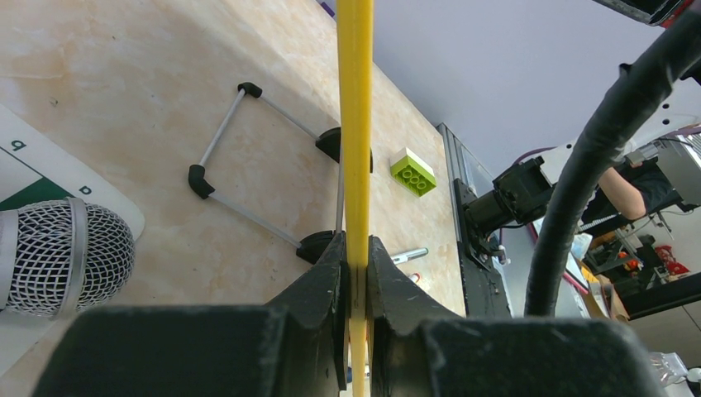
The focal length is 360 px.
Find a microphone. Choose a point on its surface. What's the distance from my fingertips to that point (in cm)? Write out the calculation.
Where the fingertips would meet: pixel (356, 245), depth ~ 14.9 cm
Microphone: pixel (66, 240), depth ~ 14.1 cm
Forward = object depth - fingertip depth = 14.1 - 14.9 = -0.8 cm
Right of the fingertips ~ -11.6 cm
Down from the fingertips ~ -0.3 cm
Straight-line distance = sqrt(forward**2 + right**2 + down**2) = sqrt((-0.8)**2 + (-11.6)**2 + (-0.3)**2) = 11.6 cm
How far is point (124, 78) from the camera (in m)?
0.259
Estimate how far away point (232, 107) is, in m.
0.325
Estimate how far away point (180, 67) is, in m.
0.307
